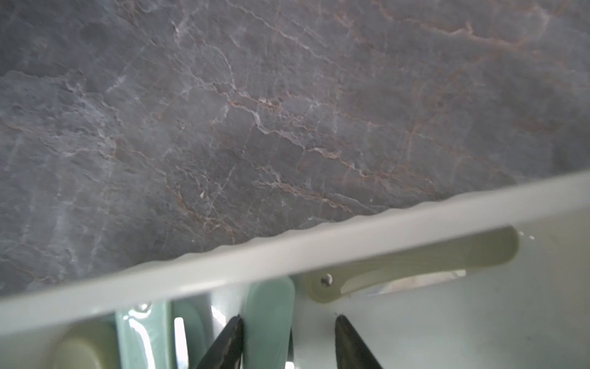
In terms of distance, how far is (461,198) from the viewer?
10.4 cm

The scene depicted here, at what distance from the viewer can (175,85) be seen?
10.4cm

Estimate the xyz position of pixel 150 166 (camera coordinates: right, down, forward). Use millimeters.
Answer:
(-69, -8, 103)

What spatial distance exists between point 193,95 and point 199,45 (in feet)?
0.078

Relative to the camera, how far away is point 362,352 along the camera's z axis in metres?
0.068

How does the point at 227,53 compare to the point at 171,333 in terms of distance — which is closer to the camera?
the point at 171,333

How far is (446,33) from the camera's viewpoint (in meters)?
0.107

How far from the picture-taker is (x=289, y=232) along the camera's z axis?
10.3 centimetres

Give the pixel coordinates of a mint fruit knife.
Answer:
(268, 319)

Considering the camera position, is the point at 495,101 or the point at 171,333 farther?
the point at 495,101

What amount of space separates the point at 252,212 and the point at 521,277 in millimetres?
138

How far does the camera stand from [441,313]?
101 millimetres

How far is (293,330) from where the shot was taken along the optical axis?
10.1 cm

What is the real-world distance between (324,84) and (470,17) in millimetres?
84

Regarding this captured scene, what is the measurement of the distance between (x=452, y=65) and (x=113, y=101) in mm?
174

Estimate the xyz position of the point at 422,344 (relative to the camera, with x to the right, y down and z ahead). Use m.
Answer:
(0.065, 0.073, 0.100)

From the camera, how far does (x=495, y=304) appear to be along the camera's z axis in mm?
102
